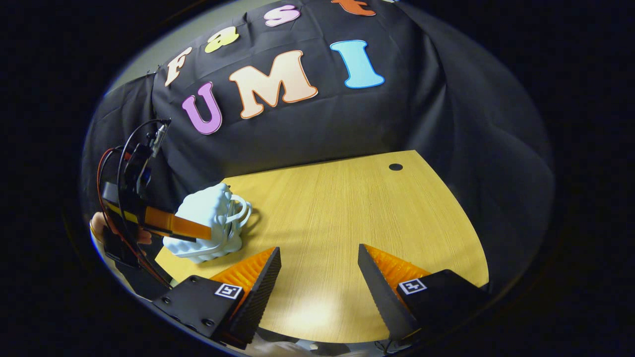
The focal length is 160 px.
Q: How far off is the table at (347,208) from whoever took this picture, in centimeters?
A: Depth: 46.0 cm.
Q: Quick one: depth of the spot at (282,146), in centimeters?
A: It's roughly 74.0 cm from the lens.
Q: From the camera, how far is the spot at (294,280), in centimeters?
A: It's about 29.8 cm away.
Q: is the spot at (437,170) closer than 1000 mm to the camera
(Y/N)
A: Y
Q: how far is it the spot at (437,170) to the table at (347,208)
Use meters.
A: I'd say 0.637 m.
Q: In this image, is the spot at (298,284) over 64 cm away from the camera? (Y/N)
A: N
